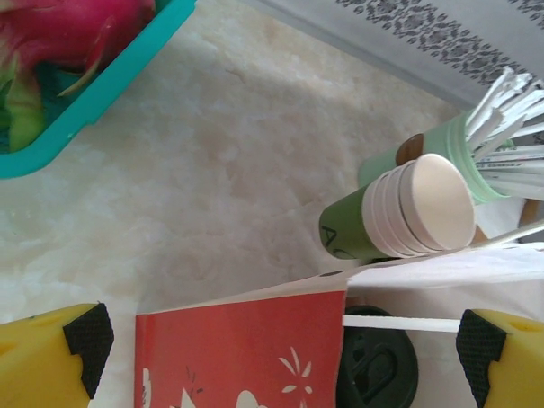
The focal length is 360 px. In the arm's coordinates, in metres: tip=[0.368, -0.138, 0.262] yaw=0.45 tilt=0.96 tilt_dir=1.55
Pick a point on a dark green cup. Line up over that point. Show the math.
Dark green cup: at (346, 233)
Going straight down, the gripper lands at: (117, 325)
Error right in the picture: about 0.191 m
Error up in the picture: about 0.092 m
Picture right, in the arm's axes = (cos(yaw), sin(yaw)) = (cos(0.45), sin(0.45)) = (0.900, 0.435)
Picture up, in the arm's axes = (-sin(yaw), cos(yaw)) = (-0.435, 0.900)
Move = error right * picture right + error up * picture up = 0.191 * (0.900, 0.435) + 0.092 * (-0.435, 0.900) = (0.132, 0.166) m
Goal = tip + move = (0.368, -0.138) + (0.132, 0.166) = (0.500, 0.028) m
Distance to move = sqrt(0.132^2 + 0.166^2) = 0.212 m
Lined up before moving (within 0.02 m)? 0.212 >= 0.02, so no
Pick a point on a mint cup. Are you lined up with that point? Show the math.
Mint cup: at (441, 142)
Going straight down, the gripper lands at: (117, 325)
Error right in the picture: about 0.272 m
Error up in the picture: about 0.190 m
Picture right, in the arm's axes = (cos(yaw), sin(yaw)) = (cos(0.45), sin(0.45)) = (0.900, 0.435)
Picture up, in the arm's axes = (-sin(yaw), cos(yaw)) = (-0.435, 0.900)
Move = error right * picture right + error up * picture up = 0.272 * (0.900, 0.435) + 0.190 * (-0.435, 0.900) = (0.162, 0.289) m
Goal = tip + move = (0.368, -0.138) + (0.162, 0.289) = (0.530, 0.151) m
Distance to move = sqrt(0.162^2 + 0.289^2) = 0.331 m
Lined up (within 0.02 m)? 0.331 >= 0.02, so no
